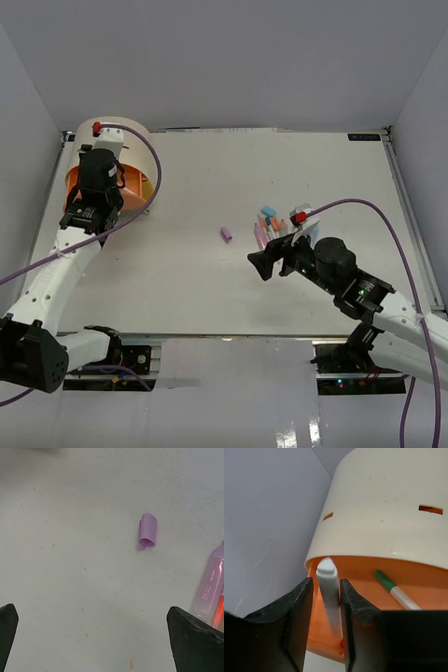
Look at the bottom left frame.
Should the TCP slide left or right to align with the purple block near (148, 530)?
Right
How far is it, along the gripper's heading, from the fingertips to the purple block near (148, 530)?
0.181 m
